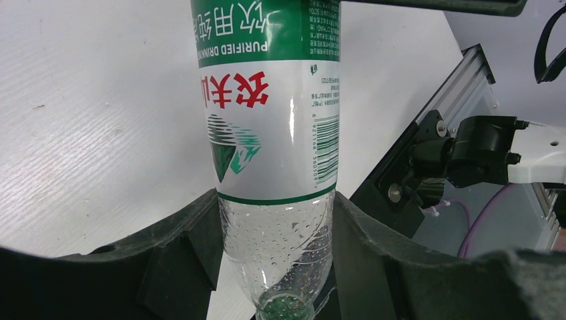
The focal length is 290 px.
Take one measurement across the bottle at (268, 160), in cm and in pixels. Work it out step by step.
Physical size ≈ 5.3 cm
Edge pixels: (213, 160), (338, 160)
Size in the image = 338 - 213 = 125 px
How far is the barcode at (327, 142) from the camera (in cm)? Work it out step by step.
Physical size ≈ 2.6 cm
Edge pixels: (327, 117), (327, 180)
Size in the image = 180 - 117 = 63 px
Distance from the camera = focal length × physical size / size in the image = 290 × 2.6 / 63 = 12.0 cm
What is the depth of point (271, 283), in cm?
13.2
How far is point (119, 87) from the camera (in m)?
0.276
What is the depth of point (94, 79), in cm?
26.5
